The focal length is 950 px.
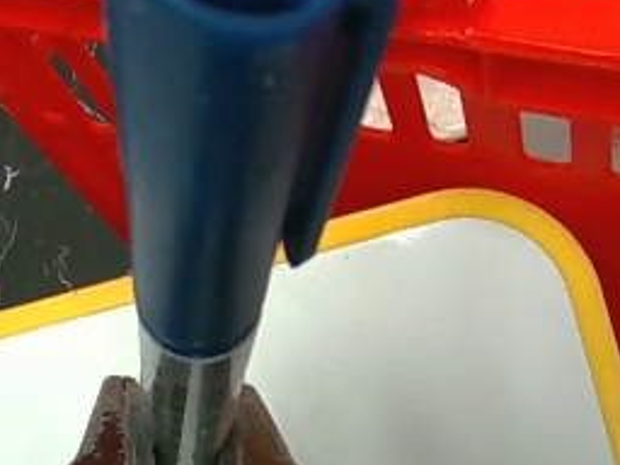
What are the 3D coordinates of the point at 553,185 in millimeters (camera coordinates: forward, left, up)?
(185, -45, 9)

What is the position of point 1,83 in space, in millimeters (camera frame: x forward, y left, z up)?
(236, 78, 38)

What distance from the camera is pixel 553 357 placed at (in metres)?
0.185

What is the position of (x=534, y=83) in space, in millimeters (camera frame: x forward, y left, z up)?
(143, -32, 21)

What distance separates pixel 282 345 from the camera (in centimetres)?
19.6

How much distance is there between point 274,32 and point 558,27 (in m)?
0.096

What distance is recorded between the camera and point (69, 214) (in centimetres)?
45.0

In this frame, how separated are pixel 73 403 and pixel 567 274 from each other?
103 millimetres

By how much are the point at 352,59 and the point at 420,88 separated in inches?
4.75

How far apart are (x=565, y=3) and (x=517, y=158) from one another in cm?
4.8

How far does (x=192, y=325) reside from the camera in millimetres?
75

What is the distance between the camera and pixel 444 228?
0.193 m

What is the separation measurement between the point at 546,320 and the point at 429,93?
4.9cm

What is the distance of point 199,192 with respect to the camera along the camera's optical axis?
58 millimetres

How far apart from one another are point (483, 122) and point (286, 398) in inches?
2.62

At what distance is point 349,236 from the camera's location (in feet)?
0.648

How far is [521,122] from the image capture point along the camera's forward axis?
0.572 feet

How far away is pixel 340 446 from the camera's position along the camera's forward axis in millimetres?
190
